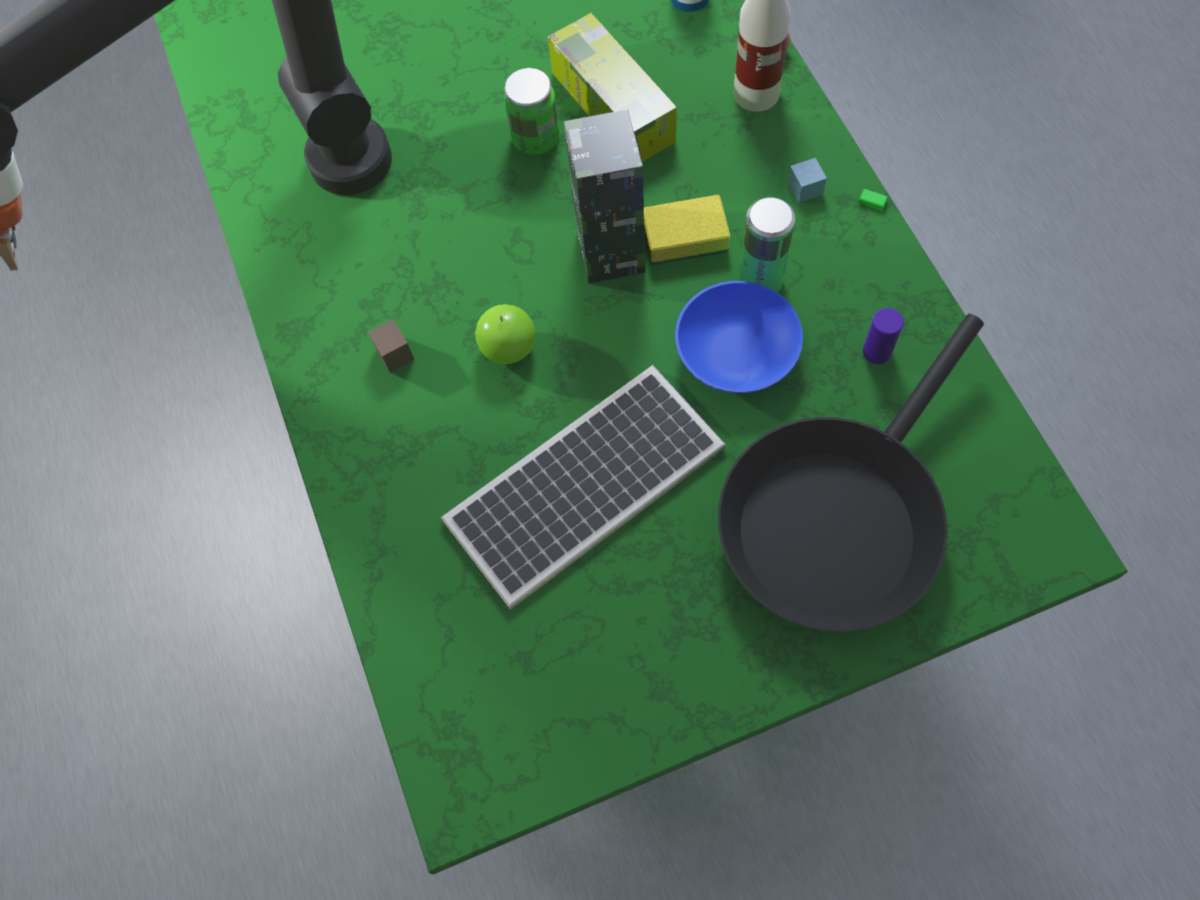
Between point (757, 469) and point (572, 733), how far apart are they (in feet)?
1.143

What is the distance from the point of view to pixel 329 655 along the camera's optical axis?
1798 millimetres

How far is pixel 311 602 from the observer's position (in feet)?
6.022

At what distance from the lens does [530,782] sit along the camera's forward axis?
1119mm

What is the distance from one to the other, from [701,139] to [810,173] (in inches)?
6.21

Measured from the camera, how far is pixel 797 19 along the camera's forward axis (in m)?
2.281

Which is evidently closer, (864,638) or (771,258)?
(864,638)

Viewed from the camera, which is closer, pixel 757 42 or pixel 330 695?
pixel 757 42

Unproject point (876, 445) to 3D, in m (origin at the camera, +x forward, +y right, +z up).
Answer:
(1.213, 0.303, 0.005)

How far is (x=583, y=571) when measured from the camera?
1205mm

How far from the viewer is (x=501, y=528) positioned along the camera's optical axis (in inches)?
47.81

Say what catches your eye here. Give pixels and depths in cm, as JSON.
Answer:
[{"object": "cylinder", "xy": [883, 335], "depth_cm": 122.5}, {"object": "block", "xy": [807, 180], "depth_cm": 135.3}]

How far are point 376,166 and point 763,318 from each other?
525 mm

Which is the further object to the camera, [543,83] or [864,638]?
[543,83]

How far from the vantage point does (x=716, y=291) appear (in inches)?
51.20

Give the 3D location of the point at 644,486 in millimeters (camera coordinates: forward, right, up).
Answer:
(1225, 49, -40)

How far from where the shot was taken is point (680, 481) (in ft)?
4.060

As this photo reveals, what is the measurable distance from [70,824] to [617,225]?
127.1 centimetres
